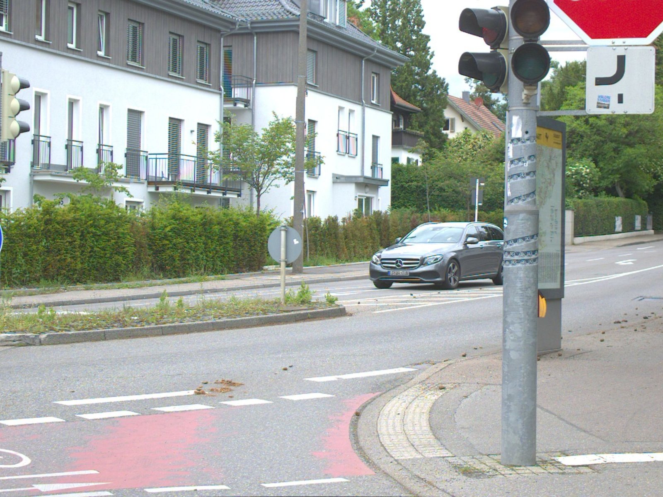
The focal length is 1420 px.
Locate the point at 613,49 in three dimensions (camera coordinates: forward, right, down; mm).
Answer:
(8862, 1753, -1234)

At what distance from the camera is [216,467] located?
897 centimetres

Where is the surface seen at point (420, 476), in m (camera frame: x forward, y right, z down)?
(8.84, 0.55, 1.41)

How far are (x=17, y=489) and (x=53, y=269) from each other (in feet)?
81.2

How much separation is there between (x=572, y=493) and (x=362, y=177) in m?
54.5

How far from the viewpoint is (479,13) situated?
29.0 feet

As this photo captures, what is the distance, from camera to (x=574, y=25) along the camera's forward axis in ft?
29.1

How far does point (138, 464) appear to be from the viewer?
361 inches

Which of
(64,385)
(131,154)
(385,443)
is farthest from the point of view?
(131,154)

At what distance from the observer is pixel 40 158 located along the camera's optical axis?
42.3m

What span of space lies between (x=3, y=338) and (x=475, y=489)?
31.1 ft

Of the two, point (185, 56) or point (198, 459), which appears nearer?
point (198, 459)

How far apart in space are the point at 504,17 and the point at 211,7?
42.5 metres

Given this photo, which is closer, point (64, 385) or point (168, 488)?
point (168, 488)

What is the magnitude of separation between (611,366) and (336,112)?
47967mm

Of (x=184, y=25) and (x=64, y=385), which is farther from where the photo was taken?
(x=184, y=25)

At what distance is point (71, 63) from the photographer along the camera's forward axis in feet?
144

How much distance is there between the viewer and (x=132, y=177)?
39.9m

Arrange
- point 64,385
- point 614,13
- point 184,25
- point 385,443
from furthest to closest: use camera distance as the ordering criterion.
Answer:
point 184,25 → point 64,385 → point 385,443 → point 614,13

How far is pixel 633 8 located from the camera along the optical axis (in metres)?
8.83

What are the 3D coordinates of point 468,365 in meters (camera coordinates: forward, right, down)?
(14.60, 1.40, 1.19)

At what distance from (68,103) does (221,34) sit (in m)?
10.8

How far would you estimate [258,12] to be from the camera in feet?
196
